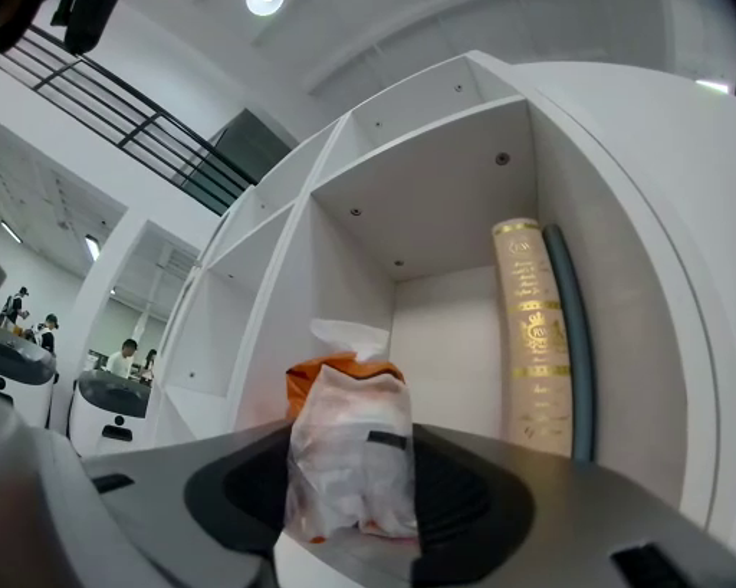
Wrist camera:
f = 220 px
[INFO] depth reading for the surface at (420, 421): 28.4 centimeters.
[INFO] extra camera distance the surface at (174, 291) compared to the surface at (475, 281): 266.3 centimeters.
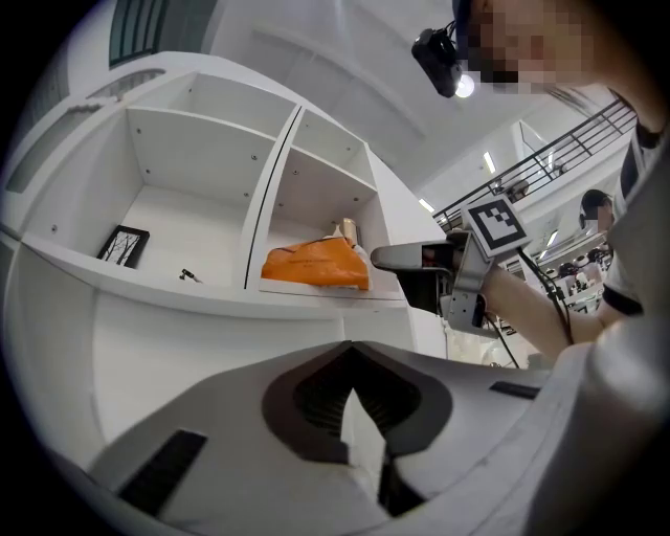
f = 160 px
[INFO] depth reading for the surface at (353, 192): 40.6 centimeters.
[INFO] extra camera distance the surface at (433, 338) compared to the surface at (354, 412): 34.1 centimeters.
